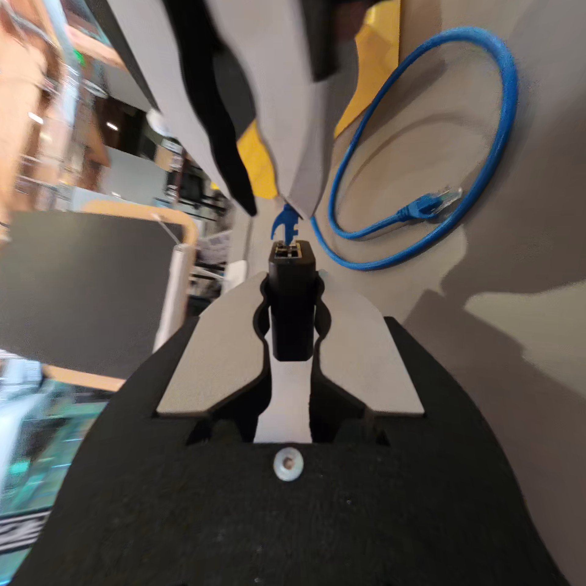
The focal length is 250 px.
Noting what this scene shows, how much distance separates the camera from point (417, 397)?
0.215 feet

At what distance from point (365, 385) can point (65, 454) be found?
24.286ft

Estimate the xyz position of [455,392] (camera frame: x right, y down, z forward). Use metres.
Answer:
(0.044, 0.027, 0.067)

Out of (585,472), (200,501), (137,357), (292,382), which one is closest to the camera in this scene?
(200,501)

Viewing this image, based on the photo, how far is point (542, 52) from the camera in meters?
0.124

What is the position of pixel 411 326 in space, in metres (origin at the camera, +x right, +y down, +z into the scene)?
(0.080, 0.022, 0.165)

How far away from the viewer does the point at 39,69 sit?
3.929 m

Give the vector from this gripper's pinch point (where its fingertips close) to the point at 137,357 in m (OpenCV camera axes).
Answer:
(-0.270, 0.123, 0.285)

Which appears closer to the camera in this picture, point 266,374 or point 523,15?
point 266,374

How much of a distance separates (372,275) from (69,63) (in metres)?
6.598

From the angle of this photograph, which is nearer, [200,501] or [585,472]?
[200,501]

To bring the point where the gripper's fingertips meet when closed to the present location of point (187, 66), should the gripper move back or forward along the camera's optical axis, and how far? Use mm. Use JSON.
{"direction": "back", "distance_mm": 56}

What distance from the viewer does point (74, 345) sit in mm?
443

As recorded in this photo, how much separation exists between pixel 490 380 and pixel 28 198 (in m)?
6.778

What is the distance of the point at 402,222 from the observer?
18.5cm

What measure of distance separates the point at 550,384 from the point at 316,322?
0.103 m

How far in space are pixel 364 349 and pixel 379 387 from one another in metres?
0.014

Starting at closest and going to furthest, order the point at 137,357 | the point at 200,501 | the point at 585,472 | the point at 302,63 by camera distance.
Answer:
the point at 200,501, the point at 302,63, the point at 585,472, the point at 137,357

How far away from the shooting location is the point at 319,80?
0.226 feet

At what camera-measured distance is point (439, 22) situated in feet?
0.600

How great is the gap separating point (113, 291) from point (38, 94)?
6224 mm

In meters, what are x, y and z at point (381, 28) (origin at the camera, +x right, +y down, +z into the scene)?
(0.067, -0.198, 0.184)

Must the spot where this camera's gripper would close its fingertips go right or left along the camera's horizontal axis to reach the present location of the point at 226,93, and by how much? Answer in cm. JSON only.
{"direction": "left", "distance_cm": 2.8}

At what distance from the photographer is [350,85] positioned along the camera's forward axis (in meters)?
0.101

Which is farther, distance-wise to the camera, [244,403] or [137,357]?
[137,357]

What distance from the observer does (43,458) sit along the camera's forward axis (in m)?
4.681

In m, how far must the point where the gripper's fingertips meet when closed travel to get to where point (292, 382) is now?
0.182
